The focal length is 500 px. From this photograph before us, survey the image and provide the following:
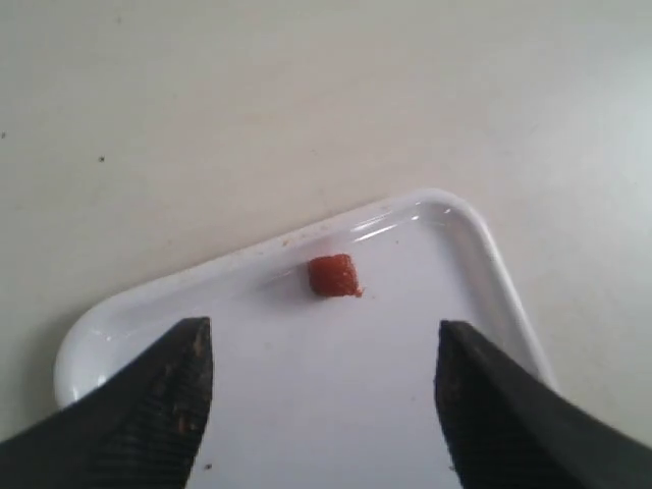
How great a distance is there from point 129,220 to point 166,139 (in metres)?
0.039

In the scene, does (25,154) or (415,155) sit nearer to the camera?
(25,154)

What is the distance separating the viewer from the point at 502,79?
0.270 meters

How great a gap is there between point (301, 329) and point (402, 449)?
70mm

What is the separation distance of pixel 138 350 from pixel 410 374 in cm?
11.8

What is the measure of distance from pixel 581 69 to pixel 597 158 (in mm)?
52

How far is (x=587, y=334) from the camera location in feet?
0.838

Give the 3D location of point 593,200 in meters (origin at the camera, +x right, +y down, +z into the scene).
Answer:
(0.143, -0.011, 0.270)

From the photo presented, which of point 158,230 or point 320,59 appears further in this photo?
point 320,59

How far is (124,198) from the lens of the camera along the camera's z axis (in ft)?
0.703

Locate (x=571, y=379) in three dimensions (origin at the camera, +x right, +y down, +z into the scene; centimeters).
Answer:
(12.1, 7.8, 24.9)

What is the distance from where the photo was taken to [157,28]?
0.759ft

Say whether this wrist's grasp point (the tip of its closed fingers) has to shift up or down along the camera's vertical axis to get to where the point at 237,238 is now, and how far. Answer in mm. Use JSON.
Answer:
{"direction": "up", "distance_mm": 24}

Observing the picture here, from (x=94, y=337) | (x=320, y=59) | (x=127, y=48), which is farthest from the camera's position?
(x=320, y=59)

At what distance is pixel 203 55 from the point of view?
234 mm

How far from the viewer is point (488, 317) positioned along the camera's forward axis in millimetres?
242

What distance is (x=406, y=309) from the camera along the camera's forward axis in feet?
0.768

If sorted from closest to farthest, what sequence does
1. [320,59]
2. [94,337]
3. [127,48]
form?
[94,337], [127,48], [320,59]

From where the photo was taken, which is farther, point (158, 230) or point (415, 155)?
point (415, 155)

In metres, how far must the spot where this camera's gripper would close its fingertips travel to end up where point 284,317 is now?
0.103

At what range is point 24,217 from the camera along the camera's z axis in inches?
8.03

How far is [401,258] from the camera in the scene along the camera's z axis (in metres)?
0.238

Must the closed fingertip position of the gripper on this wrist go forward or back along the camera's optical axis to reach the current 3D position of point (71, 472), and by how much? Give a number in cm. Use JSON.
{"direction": "back", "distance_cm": 5.9}

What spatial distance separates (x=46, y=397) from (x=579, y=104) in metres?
0.293

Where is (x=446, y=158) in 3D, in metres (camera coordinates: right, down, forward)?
(0.062, -0.032, 0.254)

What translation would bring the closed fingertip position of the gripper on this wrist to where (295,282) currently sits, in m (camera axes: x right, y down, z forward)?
(-0.015, -0.004, 0.105)

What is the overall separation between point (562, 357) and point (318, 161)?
0.154 metres
